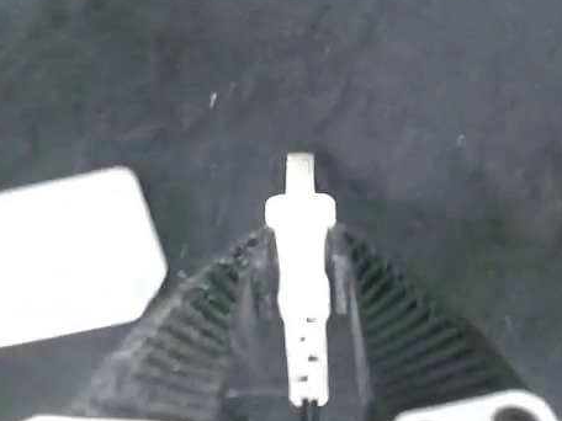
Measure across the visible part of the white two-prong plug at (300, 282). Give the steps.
Physical size ≈ 5.6 cm
Endpoints: (300, 154), (300, 403)
Size in the image = 403 - 154 = 249 px
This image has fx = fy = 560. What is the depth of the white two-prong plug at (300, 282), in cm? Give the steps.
Distance from the camera = focal length · physical size / size in the image = 560 · 5.6 / 249 = 12.6 cm
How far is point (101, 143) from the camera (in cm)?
12.8
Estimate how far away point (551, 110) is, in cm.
13.2
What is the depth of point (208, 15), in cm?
12.1
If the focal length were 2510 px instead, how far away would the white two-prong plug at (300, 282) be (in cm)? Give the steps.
Distance from the camera = focal length · physical size / size in the image = 2510 · 5.6 / 249 = 56.4 cm
